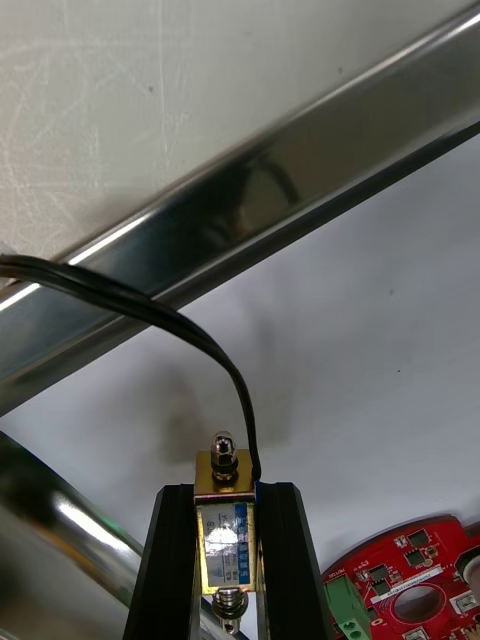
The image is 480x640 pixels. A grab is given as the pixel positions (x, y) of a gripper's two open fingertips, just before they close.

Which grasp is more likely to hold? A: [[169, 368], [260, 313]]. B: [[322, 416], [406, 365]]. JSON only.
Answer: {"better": "A", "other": "misses"}

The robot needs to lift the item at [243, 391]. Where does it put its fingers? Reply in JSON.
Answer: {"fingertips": [[156, 362], [288, 328]]}

